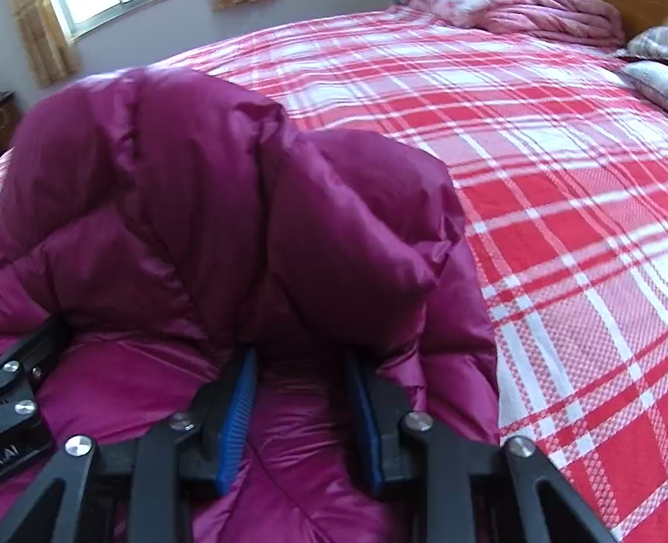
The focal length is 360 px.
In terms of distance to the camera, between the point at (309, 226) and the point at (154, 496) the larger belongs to the point at (309, 226).
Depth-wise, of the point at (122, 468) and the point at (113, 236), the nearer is the point at (122, 468).
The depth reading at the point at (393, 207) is 4.5 inches.
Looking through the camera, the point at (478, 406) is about 3.9 inches away.
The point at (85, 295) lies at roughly 4.4 inches from the camera.
